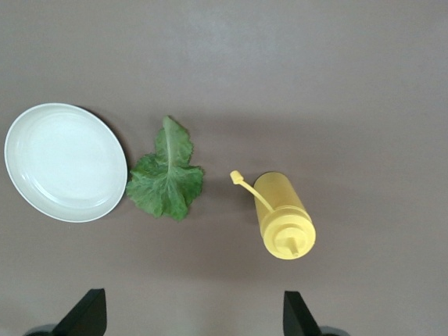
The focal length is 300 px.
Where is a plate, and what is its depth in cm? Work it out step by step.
Location: (65, 158)
Edge pixels: (19, 115), (112, 209)
Size in pixels = √((112 - 19)² + (209 - 115)²) = 132 px
Physical size ≈ 20.2 cm
Distance = focal length × physical size / size in pixels = 300 × 20.2 / 132 = 45.9 cm
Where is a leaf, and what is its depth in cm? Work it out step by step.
Location: (164, 185)
Edge pixels: (146, 212), (190, 142)
Size in pixels = √((190 - 146)² + (212 - 142)²) = 83 px
Physical size ≈ 14.2 cm
Distance = focal length × physical size / size in pixels = 300 × 14.2 / 83 = 51.3 cm
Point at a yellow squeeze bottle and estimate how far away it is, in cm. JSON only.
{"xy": [286, 226], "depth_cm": 34.4}
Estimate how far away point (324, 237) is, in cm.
53.5
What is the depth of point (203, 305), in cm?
59.8
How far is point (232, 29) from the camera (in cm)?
42.7
